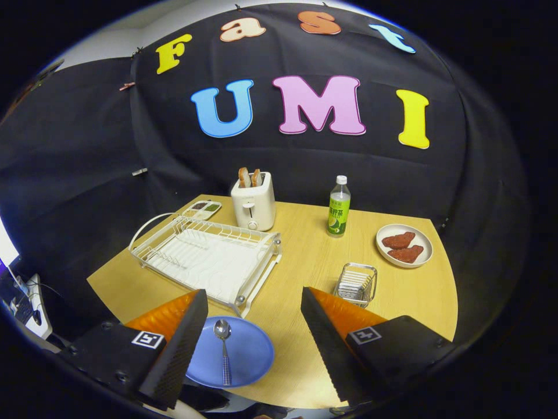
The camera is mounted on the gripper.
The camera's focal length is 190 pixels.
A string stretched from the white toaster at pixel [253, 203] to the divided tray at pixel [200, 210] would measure 33 centimeters.
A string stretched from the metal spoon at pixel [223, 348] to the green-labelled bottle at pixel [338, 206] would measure 50 centimeters.
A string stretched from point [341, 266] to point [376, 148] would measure 54 centimeters.
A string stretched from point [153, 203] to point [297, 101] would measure 104 centimeters.
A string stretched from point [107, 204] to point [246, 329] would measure 103 centimeters.
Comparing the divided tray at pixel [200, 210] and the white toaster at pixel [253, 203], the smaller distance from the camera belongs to the white toaster.
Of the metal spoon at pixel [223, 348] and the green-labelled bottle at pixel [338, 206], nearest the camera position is the metal spoon.
